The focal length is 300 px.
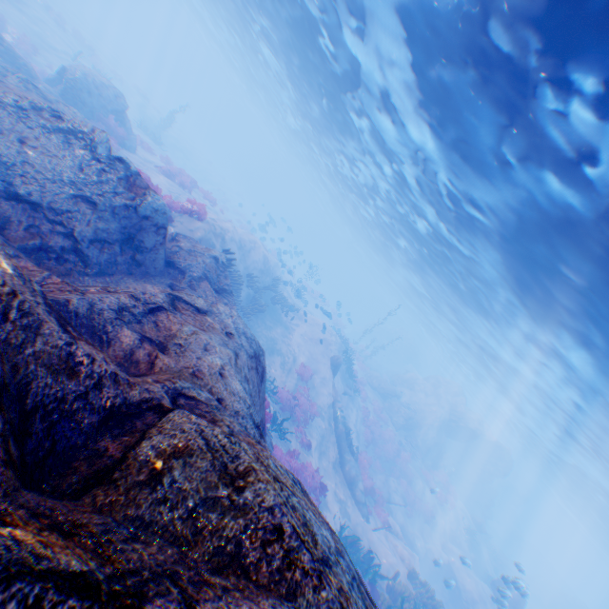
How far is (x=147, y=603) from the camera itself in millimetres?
1054

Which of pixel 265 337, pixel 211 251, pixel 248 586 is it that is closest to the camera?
pixel 248 586

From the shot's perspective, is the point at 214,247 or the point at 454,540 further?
the point at 454,540

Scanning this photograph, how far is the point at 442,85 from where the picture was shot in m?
9.84

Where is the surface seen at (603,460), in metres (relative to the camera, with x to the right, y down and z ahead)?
(19.24, 10.00, 19.58)

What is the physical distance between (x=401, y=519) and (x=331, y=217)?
196 ft

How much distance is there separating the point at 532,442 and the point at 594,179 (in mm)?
41028

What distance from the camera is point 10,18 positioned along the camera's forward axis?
2009cm

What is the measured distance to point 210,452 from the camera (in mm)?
1951

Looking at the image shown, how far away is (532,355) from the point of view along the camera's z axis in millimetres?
18406

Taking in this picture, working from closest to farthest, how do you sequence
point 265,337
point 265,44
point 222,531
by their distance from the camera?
point 222,531
point 265,337
point 265,44

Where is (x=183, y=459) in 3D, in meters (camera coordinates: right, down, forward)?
(-0.76, 0.97, 1.90)

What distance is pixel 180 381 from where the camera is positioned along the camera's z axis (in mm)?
3240

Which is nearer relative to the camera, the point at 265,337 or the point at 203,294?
the point at 203,294

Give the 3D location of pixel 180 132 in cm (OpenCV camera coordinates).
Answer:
(-1927, -2665, 4725)

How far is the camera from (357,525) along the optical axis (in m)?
14.7

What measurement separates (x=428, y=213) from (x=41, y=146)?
17.4 m

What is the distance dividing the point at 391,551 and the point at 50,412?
18991mm

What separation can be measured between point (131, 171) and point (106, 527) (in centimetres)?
756

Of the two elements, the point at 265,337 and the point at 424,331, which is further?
the point at 424,331

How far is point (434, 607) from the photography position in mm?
14094

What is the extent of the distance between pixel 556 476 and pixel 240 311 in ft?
150

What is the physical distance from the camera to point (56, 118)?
6.82 meters
